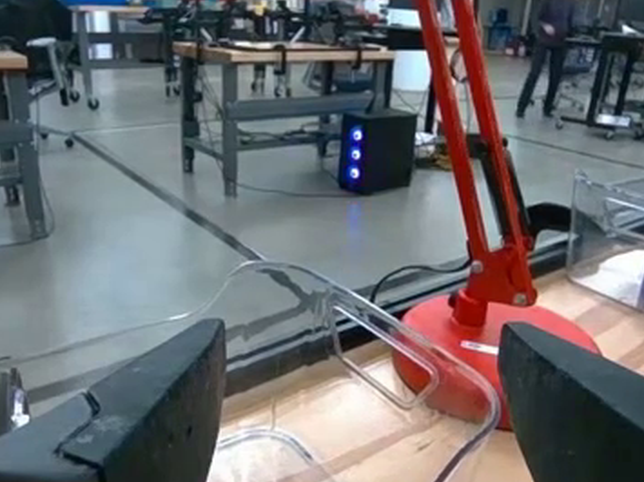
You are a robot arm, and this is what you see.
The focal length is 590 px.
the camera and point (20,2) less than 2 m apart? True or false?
False.
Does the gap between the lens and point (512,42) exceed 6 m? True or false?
False.
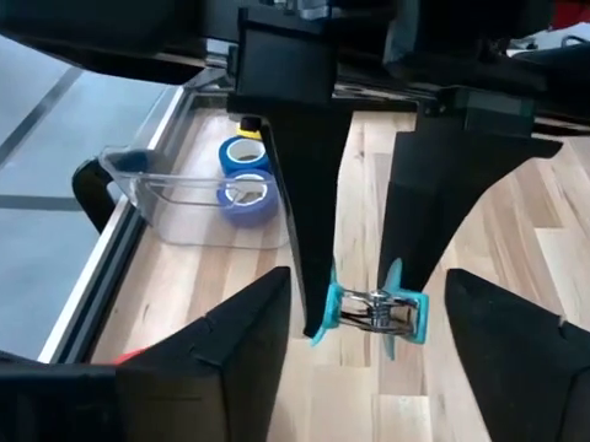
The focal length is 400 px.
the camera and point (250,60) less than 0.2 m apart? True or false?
True.
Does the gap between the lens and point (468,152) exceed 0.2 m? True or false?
False.
